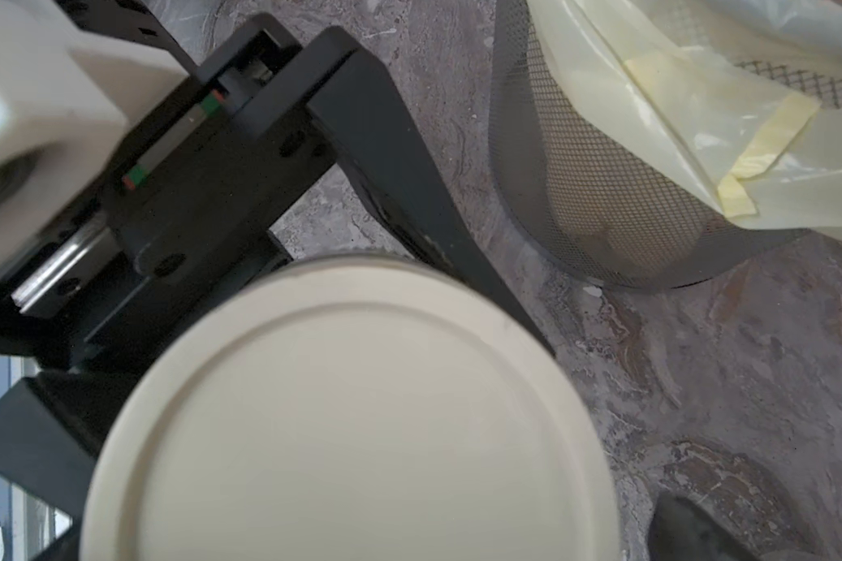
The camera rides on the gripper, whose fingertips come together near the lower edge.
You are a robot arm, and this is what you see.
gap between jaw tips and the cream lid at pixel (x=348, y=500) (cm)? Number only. 1.9
